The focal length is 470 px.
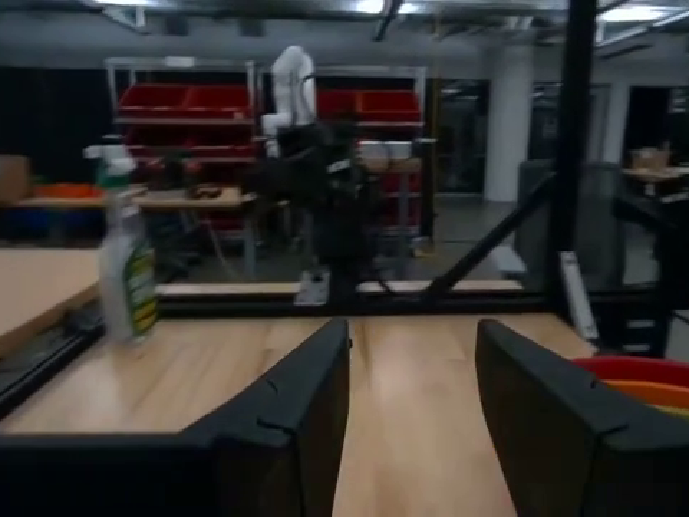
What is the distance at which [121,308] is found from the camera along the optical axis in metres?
0.652

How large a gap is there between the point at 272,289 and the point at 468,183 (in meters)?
4.497

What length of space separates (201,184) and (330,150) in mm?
2518

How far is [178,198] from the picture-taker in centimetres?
270.3

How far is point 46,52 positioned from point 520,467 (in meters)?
5.406

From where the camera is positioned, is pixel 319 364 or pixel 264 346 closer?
pixel 319 364

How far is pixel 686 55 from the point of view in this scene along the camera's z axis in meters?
4.588

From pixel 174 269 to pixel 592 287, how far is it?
10.676 feet

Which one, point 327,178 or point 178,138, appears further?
point 178,138

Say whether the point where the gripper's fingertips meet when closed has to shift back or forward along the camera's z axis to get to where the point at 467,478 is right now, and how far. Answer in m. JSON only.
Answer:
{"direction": "forward", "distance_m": 0.291}

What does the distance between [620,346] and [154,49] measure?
5098 mm

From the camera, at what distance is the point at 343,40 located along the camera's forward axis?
4.777m

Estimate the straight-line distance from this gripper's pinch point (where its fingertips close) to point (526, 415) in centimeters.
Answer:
3.4

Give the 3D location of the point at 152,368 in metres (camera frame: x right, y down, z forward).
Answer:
(-0.242, 0.140, 0.607)

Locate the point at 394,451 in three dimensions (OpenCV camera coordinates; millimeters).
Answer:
(47, 183, 437)

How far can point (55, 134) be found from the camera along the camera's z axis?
154.03 inches

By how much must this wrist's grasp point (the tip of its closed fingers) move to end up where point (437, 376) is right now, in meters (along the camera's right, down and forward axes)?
(0.097, 0.127, 0.462)

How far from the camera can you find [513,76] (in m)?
4.840

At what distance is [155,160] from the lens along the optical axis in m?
2.962

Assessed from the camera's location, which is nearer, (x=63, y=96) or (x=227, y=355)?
(x=227, y=355)

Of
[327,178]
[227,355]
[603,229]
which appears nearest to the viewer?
[327,178]

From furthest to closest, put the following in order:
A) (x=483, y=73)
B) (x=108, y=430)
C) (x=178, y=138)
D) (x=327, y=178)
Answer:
(x=483, y=73), (x=178, y=138), (x=327, y=178), (x=108, y=430)

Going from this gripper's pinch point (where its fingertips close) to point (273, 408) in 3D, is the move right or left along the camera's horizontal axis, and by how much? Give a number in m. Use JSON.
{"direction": "left", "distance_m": 0.028}

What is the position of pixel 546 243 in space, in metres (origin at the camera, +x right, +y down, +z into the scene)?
(0.336, -0.025, 0.751)

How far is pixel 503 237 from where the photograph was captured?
751 millimetres

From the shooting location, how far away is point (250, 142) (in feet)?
12.282

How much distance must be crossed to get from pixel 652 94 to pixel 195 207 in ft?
15.729
